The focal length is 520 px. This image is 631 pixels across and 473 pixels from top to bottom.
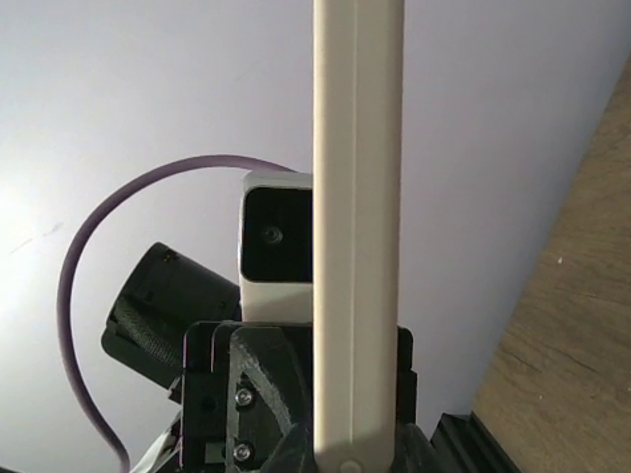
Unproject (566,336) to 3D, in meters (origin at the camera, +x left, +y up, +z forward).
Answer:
(-0.245, -0.098, 0.487)

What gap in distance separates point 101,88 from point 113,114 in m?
0.033

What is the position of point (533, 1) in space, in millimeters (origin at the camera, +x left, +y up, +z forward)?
(-274, 294, 650)

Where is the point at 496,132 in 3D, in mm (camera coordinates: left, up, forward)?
(-233, 134, 663)

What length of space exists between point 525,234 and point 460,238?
0.290 ft

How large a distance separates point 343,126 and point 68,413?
74.1 cm

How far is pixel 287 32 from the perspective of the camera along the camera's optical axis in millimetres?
641

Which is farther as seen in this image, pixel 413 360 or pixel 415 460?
pixel 413 360

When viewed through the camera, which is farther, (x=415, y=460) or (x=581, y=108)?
(x=581, y=108)

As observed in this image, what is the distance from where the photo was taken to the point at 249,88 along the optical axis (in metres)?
0.644

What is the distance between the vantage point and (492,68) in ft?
2.153

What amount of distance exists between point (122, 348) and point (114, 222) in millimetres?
390

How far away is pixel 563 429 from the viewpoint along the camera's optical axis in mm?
435

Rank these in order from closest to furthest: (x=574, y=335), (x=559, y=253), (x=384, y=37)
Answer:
(x=384, y=37), (x=574, y=335), (x=559, y=253)

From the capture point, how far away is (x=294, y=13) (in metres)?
0.640

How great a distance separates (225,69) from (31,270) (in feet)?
1.133

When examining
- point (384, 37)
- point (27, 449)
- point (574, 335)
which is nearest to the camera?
point (384, 37)

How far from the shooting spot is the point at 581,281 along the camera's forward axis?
50.2cm

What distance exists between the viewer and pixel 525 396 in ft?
1.684

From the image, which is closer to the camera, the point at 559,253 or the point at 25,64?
the point at 559,253

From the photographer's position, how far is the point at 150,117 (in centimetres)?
64.5

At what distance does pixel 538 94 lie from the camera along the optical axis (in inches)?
25.97

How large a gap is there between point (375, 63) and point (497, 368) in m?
0.596
